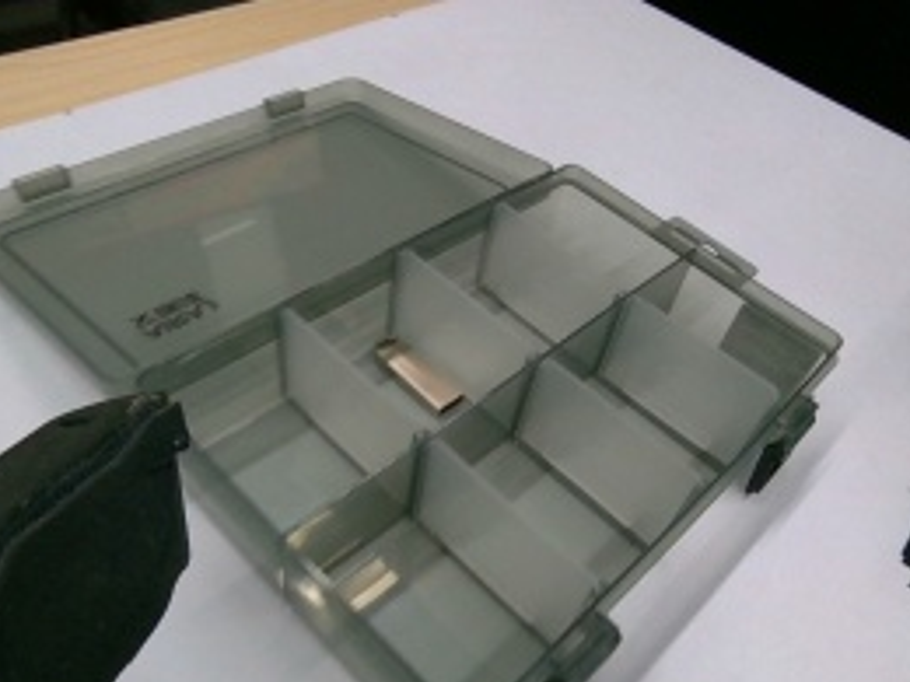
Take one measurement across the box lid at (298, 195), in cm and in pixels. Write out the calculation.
Real size ≈ 19.6 cm
Endpoints: (29, 300), (469, 129)
Size in the image = √((469 - 29)² + (300 - 129)²) = 472 px
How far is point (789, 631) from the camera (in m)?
0.238
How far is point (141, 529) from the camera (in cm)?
8.3
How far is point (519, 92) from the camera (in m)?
0.428
